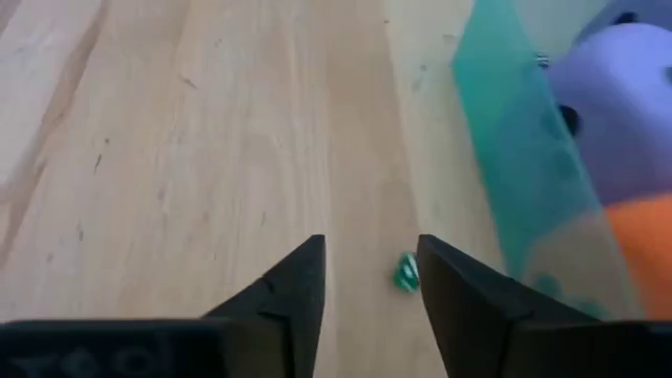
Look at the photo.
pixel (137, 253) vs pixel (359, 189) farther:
pixel (359, 189)
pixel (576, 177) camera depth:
5.6 inches
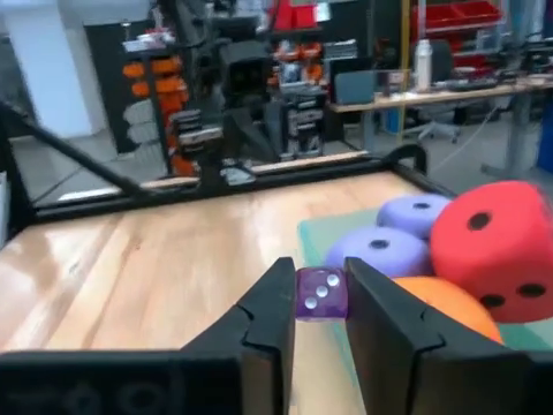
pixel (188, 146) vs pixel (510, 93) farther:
pixel (510, 93)
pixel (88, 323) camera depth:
16.0 inches
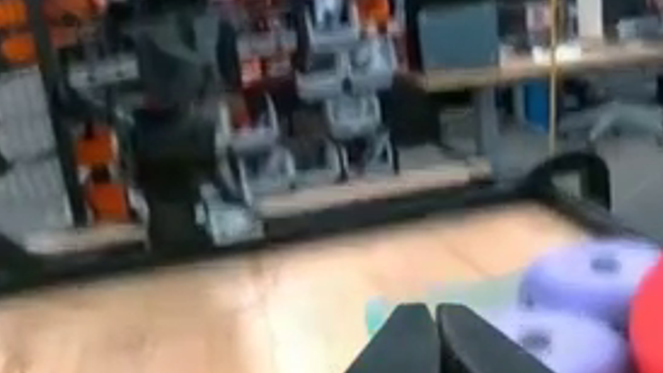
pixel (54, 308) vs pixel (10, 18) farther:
pixel (10, 18)
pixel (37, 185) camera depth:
107.8 inches
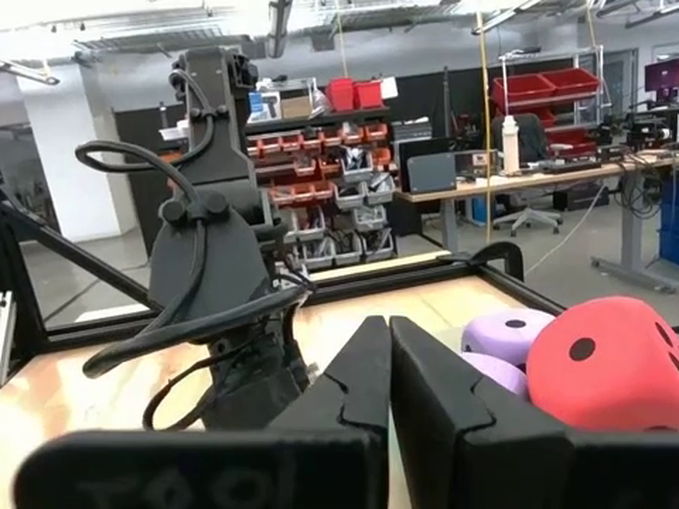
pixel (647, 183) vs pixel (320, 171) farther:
pixel (647, 183)
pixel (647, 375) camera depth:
9.4 inches
